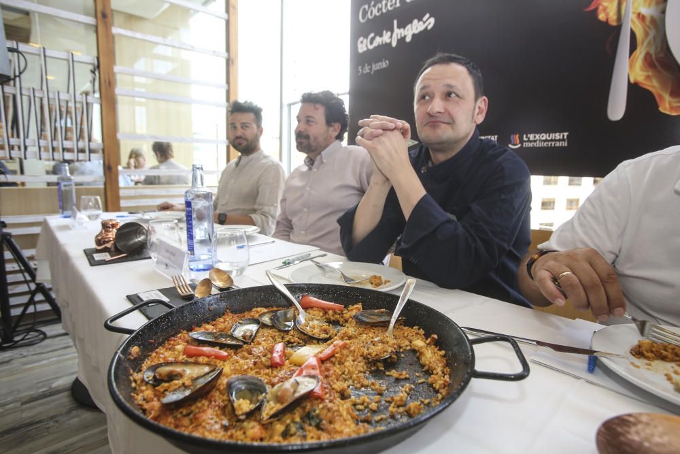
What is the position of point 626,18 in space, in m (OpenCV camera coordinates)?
(1.43, -1.04, 1.79)

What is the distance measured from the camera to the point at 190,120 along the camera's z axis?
14.0ft

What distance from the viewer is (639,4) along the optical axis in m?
1.76

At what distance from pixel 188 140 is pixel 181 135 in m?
0.11

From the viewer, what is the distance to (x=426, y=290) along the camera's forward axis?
107 cm

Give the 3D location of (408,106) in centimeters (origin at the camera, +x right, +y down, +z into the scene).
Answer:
(57, -100, 297)

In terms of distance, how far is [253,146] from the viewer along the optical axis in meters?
3.28

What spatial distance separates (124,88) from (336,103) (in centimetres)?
256

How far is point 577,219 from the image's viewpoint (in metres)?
1.12

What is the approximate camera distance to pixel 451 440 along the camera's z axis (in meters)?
0.45

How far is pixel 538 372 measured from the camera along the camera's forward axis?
610 mm

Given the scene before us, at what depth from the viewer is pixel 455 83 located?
1.37 meters

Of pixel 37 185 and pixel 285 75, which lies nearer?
pixel 37 185

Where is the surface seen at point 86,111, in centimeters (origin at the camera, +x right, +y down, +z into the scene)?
(-247, -113, 349)

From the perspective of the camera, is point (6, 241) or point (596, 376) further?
point (6, 241)

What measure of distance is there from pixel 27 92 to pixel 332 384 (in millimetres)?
4107

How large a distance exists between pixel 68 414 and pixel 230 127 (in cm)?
242

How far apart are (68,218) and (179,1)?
2.85 meters

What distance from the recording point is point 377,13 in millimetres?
3174

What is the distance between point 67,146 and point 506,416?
417 cm

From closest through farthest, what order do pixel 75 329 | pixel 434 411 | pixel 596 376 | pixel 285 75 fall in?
pixel 434 411, pixel 596 376, pixel 75 329, pixel 285 75

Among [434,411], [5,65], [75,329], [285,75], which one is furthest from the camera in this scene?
[285,75]

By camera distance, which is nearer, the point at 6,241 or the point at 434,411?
the point at 434,411
